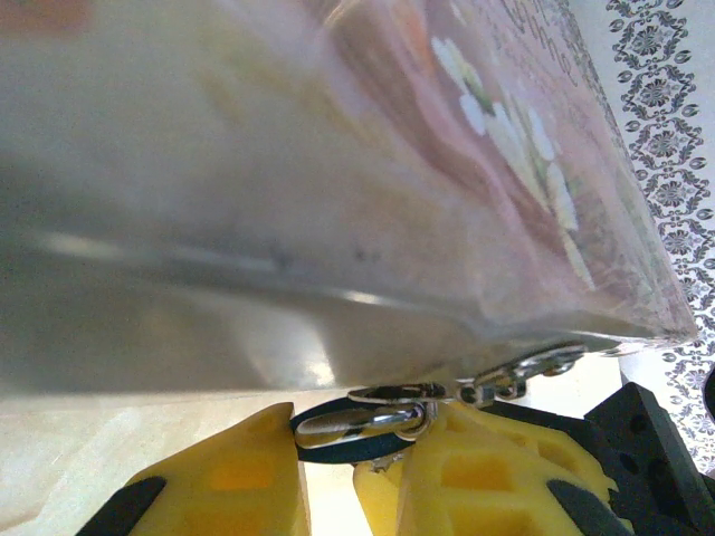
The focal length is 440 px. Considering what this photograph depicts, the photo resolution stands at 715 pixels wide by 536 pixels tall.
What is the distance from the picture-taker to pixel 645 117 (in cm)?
51.9

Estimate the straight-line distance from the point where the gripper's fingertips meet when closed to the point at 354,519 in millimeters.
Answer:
120

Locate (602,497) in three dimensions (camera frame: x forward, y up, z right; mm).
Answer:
(110, -57, 64)

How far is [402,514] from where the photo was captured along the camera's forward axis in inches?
2.64

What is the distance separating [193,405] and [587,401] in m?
0.423

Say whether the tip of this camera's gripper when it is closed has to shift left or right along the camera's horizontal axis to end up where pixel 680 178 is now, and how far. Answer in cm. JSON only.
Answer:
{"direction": "right", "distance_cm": 38.9}

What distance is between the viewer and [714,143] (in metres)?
0.486

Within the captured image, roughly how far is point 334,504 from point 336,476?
0.036ft

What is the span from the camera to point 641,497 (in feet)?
0.380

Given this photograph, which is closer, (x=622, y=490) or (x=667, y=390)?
(x=622, y=490)

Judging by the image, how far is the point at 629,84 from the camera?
0.521 meters

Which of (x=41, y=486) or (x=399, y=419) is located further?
(x=41, y=486)

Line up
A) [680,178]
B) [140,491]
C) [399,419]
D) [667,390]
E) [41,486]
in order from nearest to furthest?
[140,491]
[399,419]
[41,486]
[680,178]
[667,390]

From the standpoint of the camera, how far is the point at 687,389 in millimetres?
559

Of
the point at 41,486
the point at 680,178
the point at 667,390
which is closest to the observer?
the point at 41,486

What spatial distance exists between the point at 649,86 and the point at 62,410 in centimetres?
63.4

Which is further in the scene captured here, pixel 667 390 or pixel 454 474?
pixel 667 390

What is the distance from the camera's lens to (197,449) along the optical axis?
7.2 cm

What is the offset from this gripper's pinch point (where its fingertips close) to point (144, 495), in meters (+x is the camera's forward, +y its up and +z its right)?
(-0.034, 0.004, -0.029)

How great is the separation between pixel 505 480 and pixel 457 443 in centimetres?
1.1

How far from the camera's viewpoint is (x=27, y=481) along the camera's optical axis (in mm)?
108

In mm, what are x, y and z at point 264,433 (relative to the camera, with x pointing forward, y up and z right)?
(78, -29, -15)

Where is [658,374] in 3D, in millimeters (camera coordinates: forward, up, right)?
(576, -136, 409)

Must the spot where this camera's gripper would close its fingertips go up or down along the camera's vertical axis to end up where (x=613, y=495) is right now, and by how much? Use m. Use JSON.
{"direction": "down", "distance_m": 0.023}

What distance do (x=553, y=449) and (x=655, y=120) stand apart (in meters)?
0.547

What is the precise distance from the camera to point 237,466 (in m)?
0.071

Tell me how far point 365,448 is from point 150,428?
7.8cm
